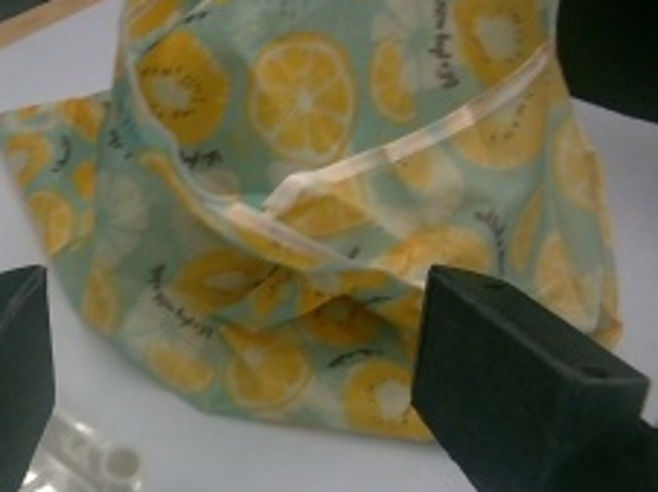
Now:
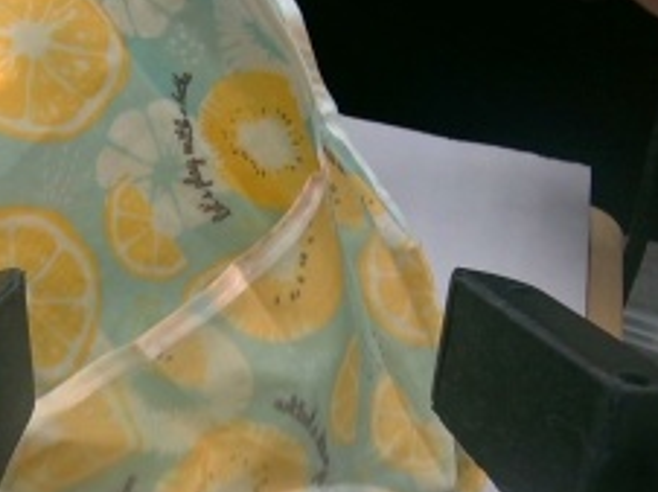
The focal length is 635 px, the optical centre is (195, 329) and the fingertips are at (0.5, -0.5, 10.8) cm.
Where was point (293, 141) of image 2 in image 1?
[518, 38]
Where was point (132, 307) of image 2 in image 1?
[373, 135]
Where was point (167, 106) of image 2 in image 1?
out of view
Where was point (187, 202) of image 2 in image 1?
[428, 67]
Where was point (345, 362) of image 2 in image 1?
[532, 199]
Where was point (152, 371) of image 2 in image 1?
[390, 172]
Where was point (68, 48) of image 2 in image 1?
out of view
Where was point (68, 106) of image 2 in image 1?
out of view
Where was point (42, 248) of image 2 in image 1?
[326, 72]
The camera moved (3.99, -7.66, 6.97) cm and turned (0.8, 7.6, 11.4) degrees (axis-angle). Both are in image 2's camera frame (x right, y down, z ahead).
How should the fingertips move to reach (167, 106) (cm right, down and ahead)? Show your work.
Match in image 1: out of view, so can't triangulate
Depth ≈ 18.6 cm
Right of the camera = (x - centre x) * depth / focal length = (167 - 195) * 18.6 / 635 = -0.8 cm
Down from the camera = (y - centre y) * depth / focal length = (106 - 329) * 18.6 / 635 = -6.5 cm
From the fingertips = (right, down, depth) - fingertips = (-0.8, -6.5, 18.6) - (0.5, -0.5, 10.8) = (-1.3, -6.0, 7.8) cm
If I closed now, would that point be between the fingertips? no
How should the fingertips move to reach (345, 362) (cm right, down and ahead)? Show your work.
Match in image 1: (532, 199)
Lens distortion: small
Corrected for the turn = (532, 199) rotated by (-0.8, -7.6, -11.4) degrees = (401, 163)
Shift in y = 163 - 362 = -199 px
Pixels from centre = 163 - 329 = -166 px
Depth = (focal length * move down - pixels from centre * move ahead) / shift = (635 * (-7.66) - (-166) * 6.97) / (-199) = (-4864.1 - (-1157.02)) / (-199) = -3707.08 / (-199) = 18.6 cm
Right of the camera = (x - centre x) * depth / focal length = (345 - 195) * 18.6 / 635 = 4.4 cm
Down from the camera = (y - centre y) * depth / focal length = (362 - 329) * 18.6 / 635 = 1.0 cm
From the fingertips = (right, down, depth) - fingertips = (4.4, 1.0, 18.6) - (0.5, -0.5, 10.8) = (3.9, 1.5, 7.8) cm
If I closed now, would that point be between the fingertips? no
